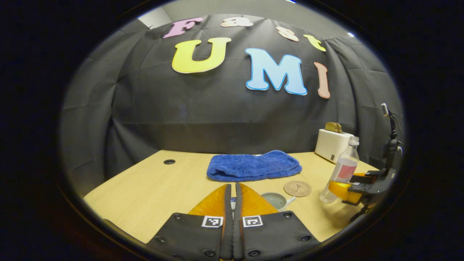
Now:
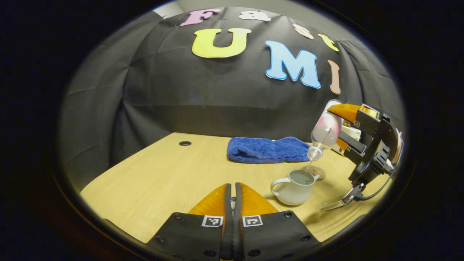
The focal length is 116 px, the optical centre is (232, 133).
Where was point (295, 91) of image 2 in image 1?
[279, 101]
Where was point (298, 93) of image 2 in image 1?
[282, 102]
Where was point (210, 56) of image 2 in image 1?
[189, 71]
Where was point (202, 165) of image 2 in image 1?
[181, 184]
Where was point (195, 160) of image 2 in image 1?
[176, 179]
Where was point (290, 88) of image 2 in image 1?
[273, 98]
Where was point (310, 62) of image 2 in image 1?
[294, 67]
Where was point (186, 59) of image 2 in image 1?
[166, 76]
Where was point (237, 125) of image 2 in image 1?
[221, 141]
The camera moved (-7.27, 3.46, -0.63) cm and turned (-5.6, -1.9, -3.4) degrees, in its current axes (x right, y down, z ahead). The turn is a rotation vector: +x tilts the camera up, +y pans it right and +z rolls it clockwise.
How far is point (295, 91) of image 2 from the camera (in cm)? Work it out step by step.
Same point in image 1: (279, 101)
Lens distortion: too large to triangulate
Depth by eye ~ 56.7 cm
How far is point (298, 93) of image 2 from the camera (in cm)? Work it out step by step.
Same point in image 1: (282, 102)
Lens distortion: too large to triangulate
Depth by eye ~ 56.9 cm
